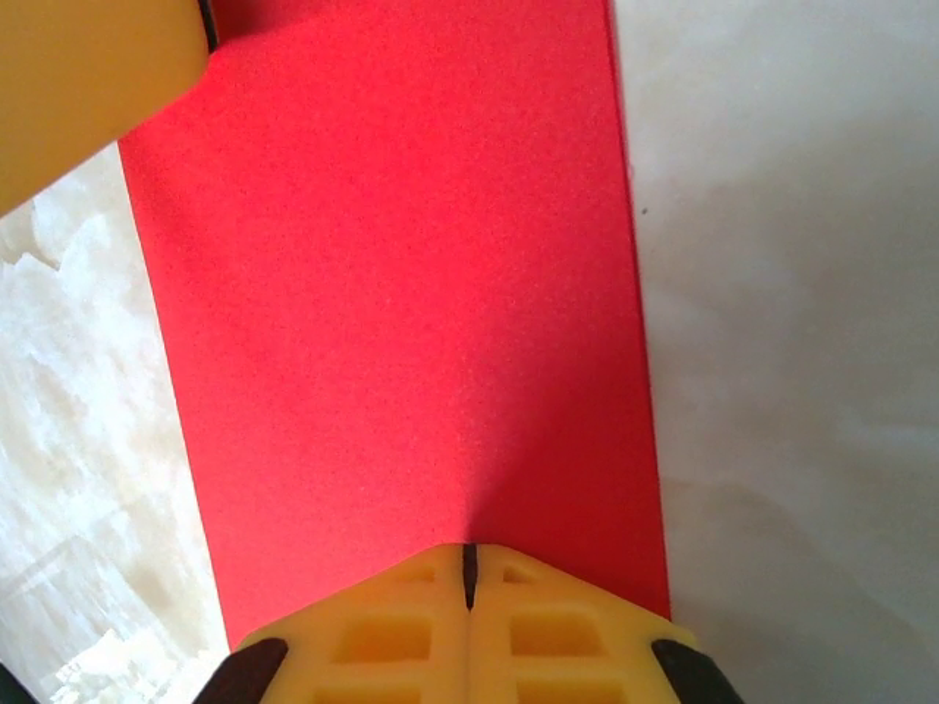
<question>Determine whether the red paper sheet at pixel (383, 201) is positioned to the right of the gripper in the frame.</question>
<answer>no</answer>
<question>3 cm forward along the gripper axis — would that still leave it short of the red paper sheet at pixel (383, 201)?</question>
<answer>no</answer>
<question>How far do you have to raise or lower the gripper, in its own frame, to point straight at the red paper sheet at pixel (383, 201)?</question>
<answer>up: 5.7 cm</answer>
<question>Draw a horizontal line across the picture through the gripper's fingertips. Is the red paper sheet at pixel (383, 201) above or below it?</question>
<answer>above</answer>
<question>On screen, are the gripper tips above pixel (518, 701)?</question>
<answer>yes</answer>
